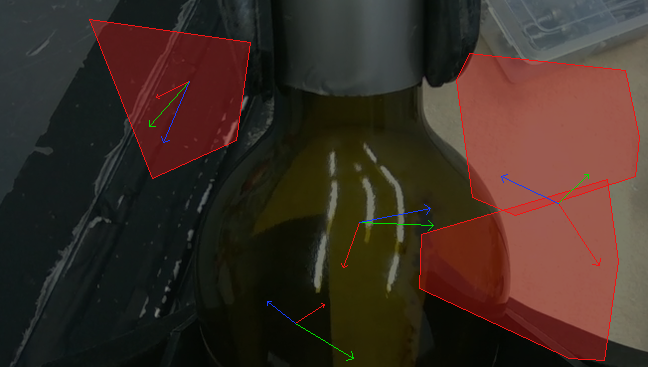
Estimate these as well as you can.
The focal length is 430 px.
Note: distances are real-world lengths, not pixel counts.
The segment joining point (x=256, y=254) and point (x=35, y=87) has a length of 28 cm.
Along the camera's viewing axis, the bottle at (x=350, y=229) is 8 cm out.
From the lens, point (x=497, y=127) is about 29 cm away.
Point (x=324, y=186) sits 8 cm from the camera.
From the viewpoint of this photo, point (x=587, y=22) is 27 cm away.
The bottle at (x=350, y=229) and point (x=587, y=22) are 28 cm apart.
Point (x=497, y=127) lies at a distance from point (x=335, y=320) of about 25 cm.
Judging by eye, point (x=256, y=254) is 8 cm from the camera.
